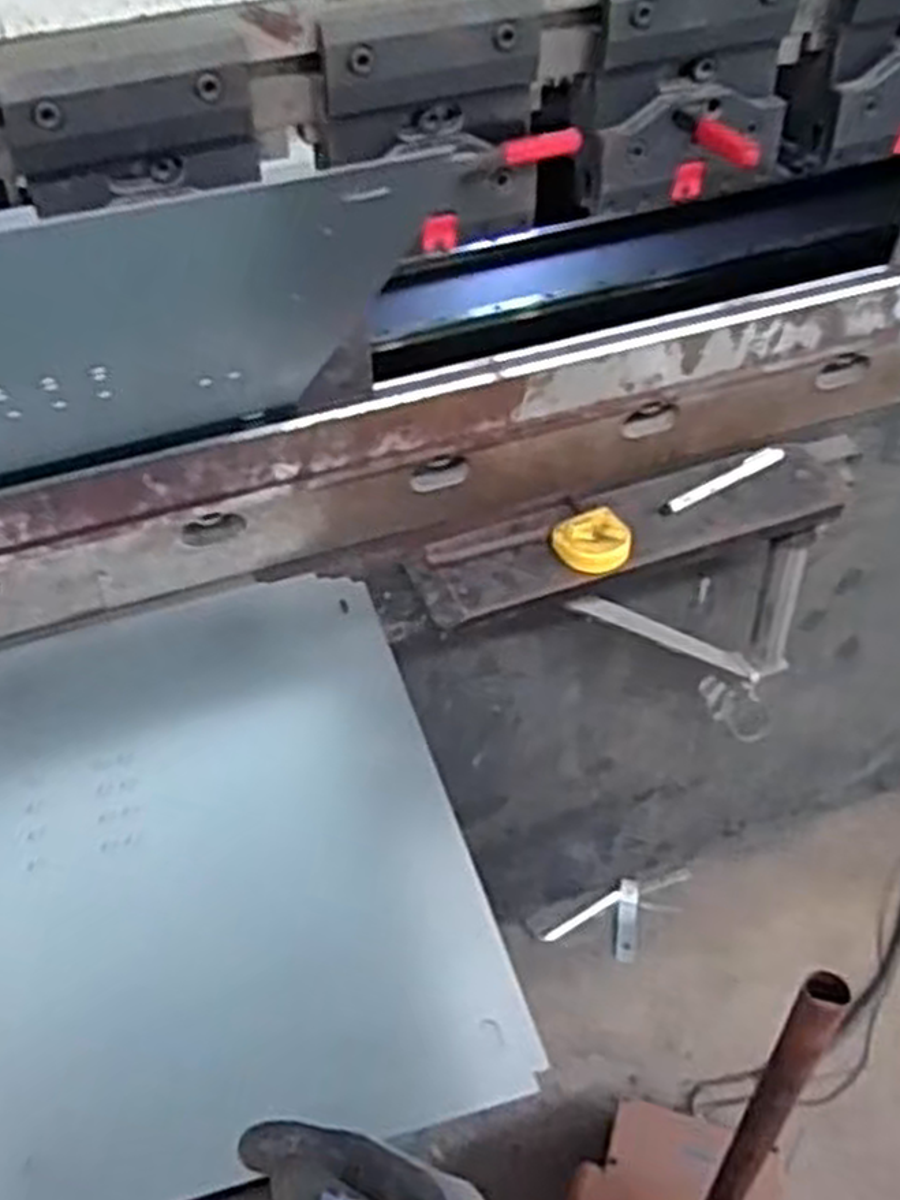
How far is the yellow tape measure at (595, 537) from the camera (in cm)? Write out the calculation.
Edge pixels: (548, 541), (633, 541)
Physical size ~ 7.4 cm
Size in the image = 633 - 548 = 85 px
Focal length ~ 1070 px
Depth = focal length * physical size / size in the image = 1070 * 7.4 / 85 = 93.2 cm
